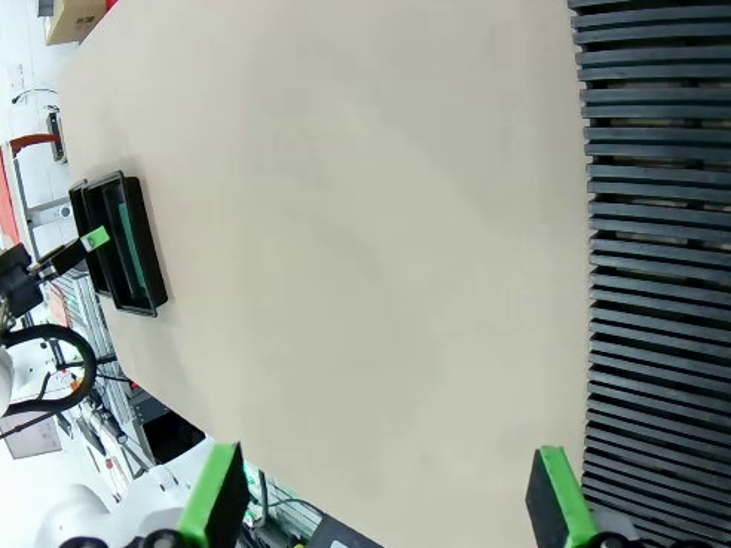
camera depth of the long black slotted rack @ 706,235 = 176 millimetres
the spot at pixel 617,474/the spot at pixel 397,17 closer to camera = The spot at pixel 617,474
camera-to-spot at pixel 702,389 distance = 190 millimetres
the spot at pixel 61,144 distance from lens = 2833 millimetres
